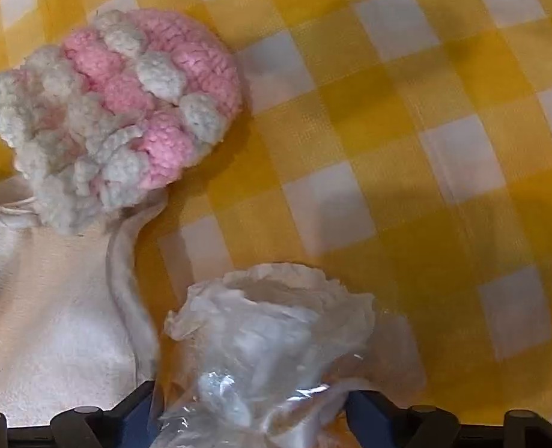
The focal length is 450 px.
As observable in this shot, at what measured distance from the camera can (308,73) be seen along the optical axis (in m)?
0.173

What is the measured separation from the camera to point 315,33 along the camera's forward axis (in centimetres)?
17.3

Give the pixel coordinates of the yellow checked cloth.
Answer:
[433, 135]

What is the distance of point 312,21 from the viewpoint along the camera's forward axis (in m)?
0.174

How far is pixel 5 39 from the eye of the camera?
200 millimetres

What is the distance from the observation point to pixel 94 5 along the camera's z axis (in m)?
0.190

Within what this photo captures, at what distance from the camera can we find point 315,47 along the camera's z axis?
0.173 m

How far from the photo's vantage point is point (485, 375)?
155 mm

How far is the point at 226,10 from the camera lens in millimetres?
180

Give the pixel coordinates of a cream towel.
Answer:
(54, 302)
